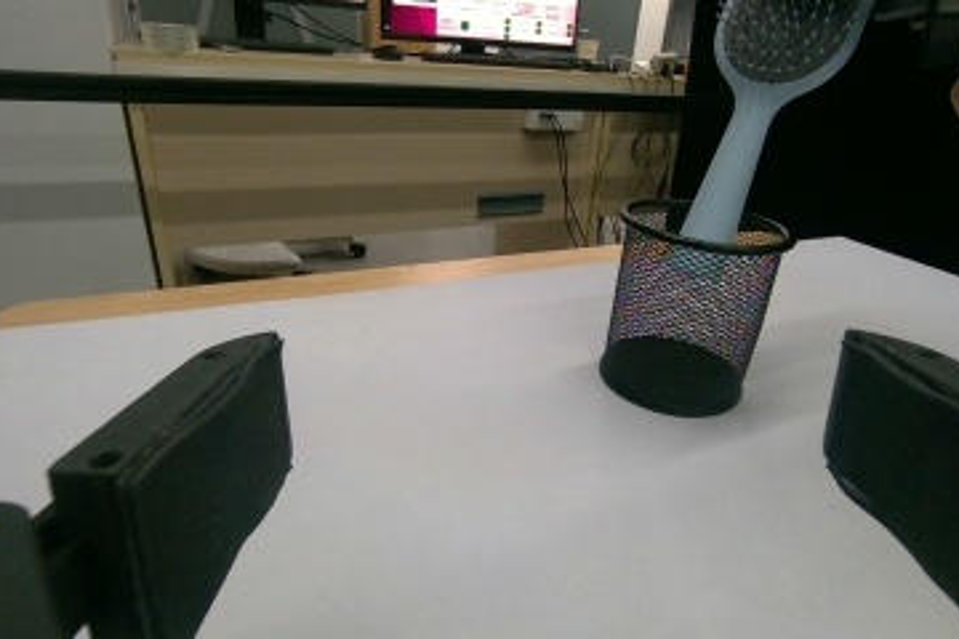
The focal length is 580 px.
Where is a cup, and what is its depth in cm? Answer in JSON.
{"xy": [693, 286], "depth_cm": 28.0}
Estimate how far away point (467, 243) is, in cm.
241.4
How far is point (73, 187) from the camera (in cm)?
114.5
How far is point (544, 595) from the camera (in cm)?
20.3
